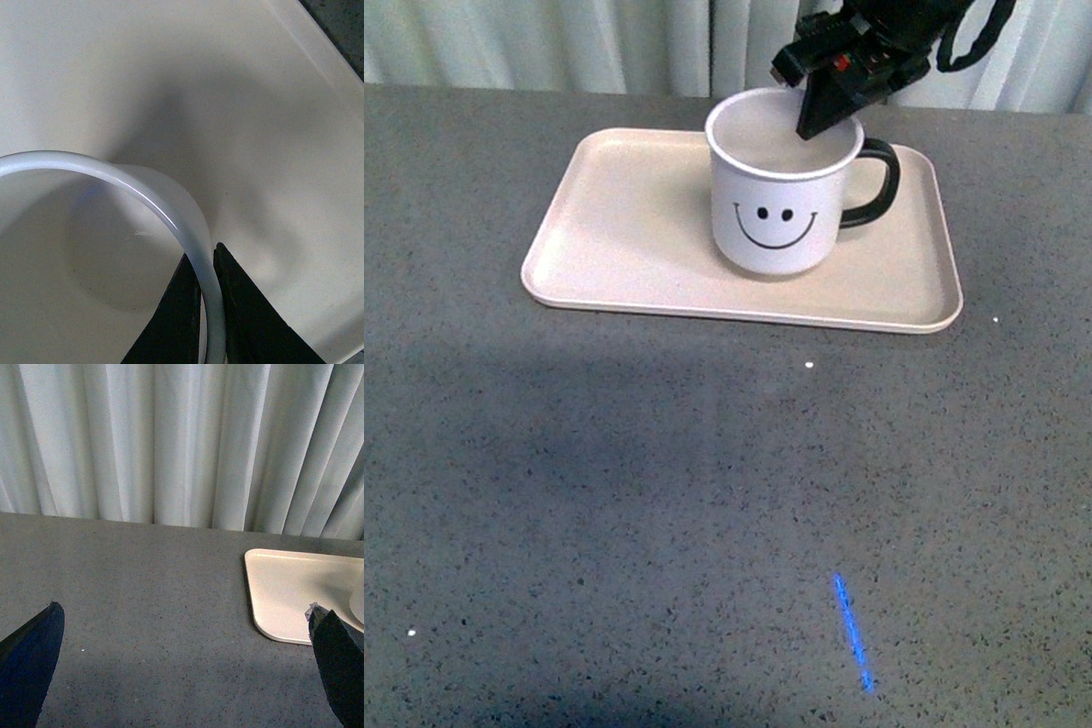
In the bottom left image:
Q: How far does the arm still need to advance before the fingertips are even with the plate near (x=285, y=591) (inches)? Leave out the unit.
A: 12.4
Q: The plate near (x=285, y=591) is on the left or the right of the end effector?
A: right
